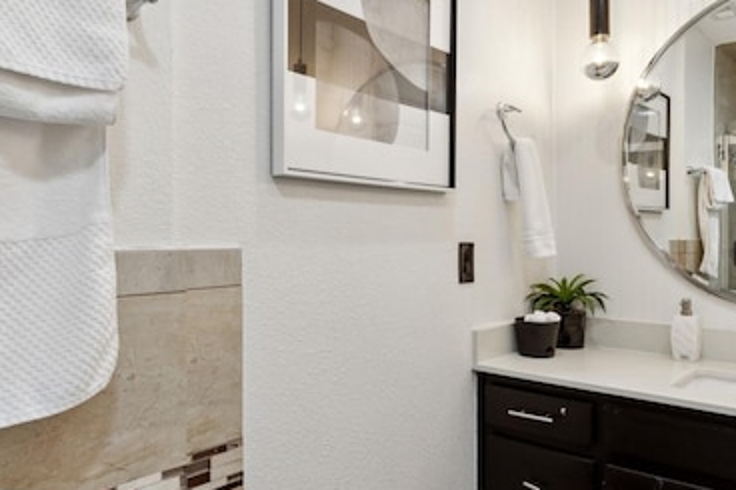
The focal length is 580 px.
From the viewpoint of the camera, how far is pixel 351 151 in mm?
1390

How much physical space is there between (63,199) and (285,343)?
1.82ft

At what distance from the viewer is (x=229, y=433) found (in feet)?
3.84

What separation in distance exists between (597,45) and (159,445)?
1.74m

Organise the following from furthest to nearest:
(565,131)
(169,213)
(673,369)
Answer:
(565,131) > (673,369) > (169,213)

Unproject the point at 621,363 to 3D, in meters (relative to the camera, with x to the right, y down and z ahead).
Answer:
(0.82, 0.38, 1.84)

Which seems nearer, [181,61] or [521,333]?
[181,61]

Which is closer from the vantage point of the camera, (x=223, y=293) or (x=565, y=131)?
(x=223, y=293)

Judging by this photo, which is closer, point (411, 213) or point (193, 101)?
point (193, 101)

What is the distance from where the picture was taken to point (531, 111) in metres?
2.10

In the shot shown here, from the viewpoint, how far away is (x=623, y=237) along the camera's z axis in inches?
80.8

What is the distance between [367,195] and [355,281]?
219 mm

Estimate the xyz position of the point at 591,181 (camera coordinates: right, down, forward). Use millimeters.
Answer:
(840, -241, 2127)

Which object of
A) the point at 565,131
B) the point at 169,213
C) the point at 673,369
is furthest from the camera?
the point at 565,131

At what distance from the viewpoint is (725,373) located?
1.74 metres

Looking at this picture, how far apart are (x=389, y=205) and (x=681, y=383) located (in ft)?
3.28

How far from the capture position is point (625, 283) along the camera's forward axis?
2051 millimetres

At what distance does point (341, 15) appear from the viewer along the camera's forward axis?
4.47 feet

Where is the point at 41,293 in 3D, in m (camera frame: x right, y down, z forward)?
(-0.46, 0.07, 0.85)

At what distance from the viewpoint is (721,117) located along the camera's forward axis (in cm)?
183

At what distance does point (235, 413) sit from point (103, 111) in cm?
63

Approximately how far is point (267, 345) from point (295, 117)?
490 mm

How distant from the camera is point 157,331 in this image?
1040 millimetres
